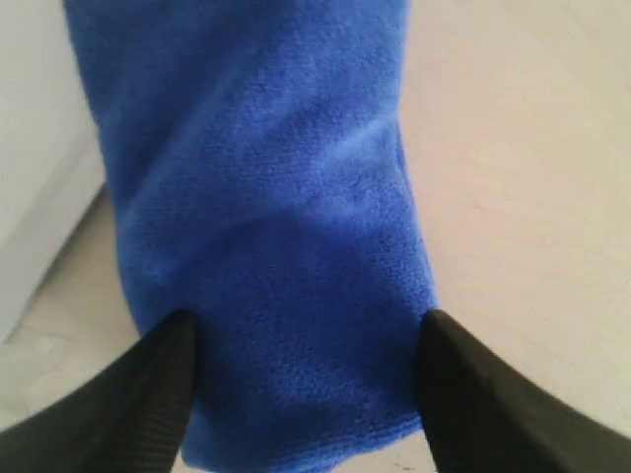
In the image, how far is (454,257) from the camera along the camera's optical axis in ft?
0.541

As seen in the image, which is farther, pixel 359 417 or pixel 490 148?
pixel 490 148

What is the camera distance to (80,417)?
0.237 feet

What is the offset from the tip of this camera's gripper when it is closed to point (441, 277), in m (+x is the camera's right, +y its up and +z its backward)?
(0.044, 0.011, -0.046)

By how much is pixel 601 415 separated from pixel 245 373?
0.469ft

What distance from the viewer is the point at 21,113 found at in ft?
0.481

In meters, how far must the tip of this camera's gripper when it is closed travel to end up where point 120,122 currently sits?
0.073

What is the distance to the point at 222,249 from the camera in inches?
4.58

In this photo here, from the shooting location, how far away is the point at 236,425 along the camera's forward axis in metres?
0.107

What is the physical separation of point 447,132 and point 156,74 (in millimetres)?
91

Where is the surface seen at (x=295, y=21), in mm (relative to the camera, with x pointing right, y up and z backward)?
(-4, 46, -115)

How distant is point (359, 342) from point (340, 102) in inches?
2.27

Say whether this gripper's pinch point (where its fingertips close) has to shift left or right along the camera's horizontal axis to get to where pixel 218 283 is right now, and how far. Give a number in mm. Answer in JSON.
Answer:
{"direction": "left", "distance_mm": 22}

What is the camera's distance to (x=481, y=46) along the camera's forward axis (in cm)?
15.6

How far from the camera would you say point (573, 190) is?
0.165m

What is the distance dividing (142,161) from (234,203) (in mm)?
27

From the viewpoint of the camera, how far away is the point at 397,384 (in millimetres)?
112

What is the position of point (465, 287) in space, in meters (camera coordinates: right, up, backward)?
(0.052, -0.024, -0.167)

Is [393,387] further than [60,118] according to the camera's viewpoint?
No

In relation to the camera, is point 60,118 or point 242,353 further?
point 60,118

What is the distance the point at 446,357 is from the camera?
0.097 m

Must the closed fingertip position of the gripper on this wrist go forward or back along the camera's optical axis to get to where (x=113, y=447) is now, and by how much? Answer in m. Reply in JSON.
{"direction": "back", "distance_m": 0.051}

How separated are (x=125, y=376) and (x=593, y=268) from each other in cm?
15.4

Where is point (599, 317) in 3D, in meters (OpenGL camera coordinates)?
(0.100, -0.036, -0.172)
